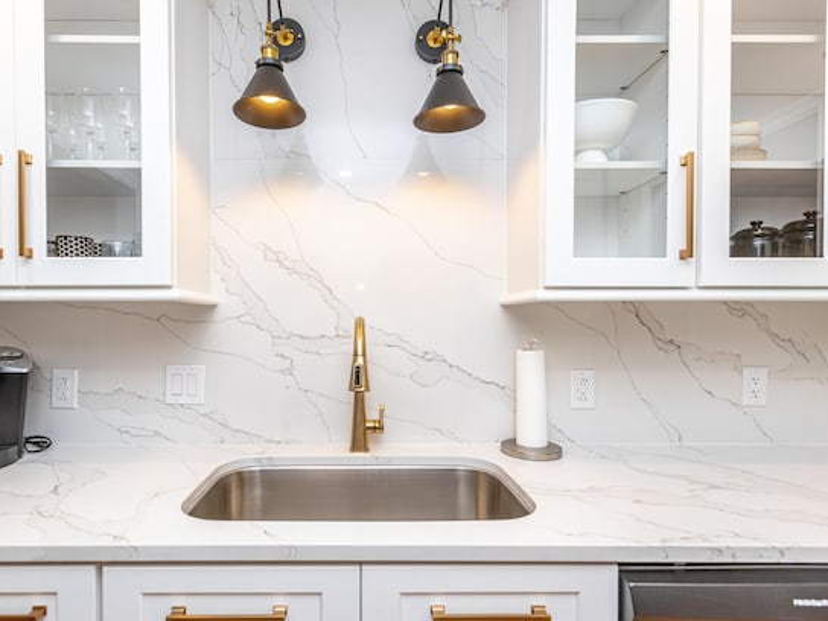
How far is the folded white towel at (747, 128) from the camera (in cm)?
110.7
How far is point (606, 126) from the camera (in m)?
1.128
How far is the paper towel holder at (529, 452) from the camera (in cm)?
130.9
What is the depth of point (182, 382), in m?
1.428
